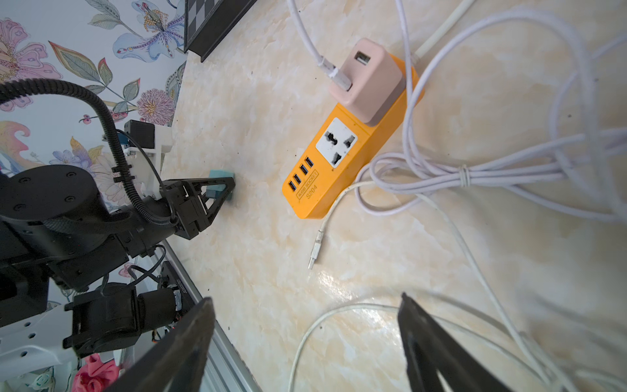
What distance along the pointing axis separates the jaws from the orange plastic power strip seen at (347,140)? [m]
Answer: 0.135
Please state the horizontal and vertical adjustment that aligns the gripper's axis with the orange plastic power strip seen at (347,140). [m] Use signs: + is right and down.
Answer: 0.036, -0.035
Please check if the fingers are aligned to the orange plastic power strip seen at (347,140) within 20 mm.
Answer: no
